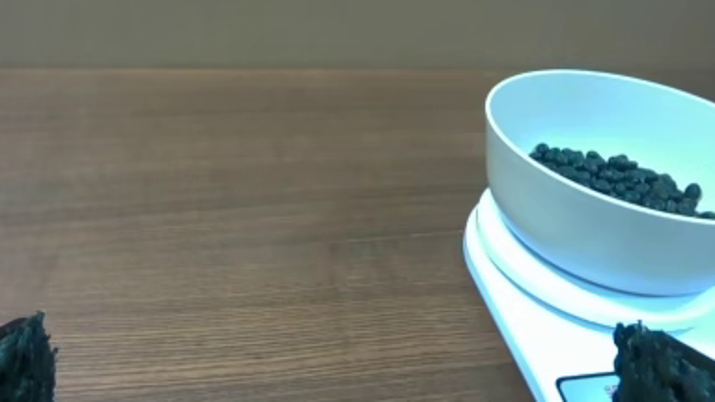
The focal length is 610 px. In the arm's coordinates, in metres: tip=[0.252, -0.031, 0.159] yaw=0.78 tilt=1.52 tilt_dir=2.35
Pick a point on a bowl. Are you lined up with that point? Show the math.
Bowl: at (643, 251)
Where the gripper would land if it went straight down: below the picture
Offset right in the picture ≈ 0.137 m
Offset up in the picture ≈ 0.147 m
Picture right, in the arm's axes = (cos(yaw), sin(yaw)) = (cos(0.78), sin(0.78)) = (0.711, 0.703)
Picture up, in the arm's axes = (-sin(yaw), cos(yaw)) = (-0.703, 0.711)
Move = offset right · picture right + offset up · picture up = 0.137 · (0.711, 0.703) + 0.147 · (-0.703, 0.711) = (-0.006, 0.201) m
Goal = tip + move = (0.252, -0.031) + (-0.006, 0.201) = (0.246, 0.170) m
Length of the move = √((-0.006)² + 0.201²) = 0.201 m
Lined up (within 0.02 m)? 0.201 ≥ 0.02, so no
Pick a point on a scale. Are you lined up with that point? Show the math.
Scale: at (557, 315)
Where the gripper would land if it went straight down: below the picture
Offset right in the picture ≈ 0.116 m
Offset up in the picture ≈ 0.163 m
Picture right, in the arm's axes = (cos(yaw), sin(yaw)) = (cos(0.78), sin(0.78)) = (0.711, 0.703)
Picture up, in the arm's axes = (-sin(yaw), cos(yaw)) = (-0.703, 0.711)
Move = offset right · picture right + offset up · picture up = 0.116 · (0.711, 0.703) + 0.163 · (-0.703, 0.711) = (-0.032, 0.197) m
Goal = tip + move = (0.252, -0.031) + (-0.032, 0.197) = (0.220, 0.166) m
Length of the move = √((-0.032)² + 0.197²) = 0.200 m
Lined up (within 0.02 m)? 0.200 ≥ 0.02, so no
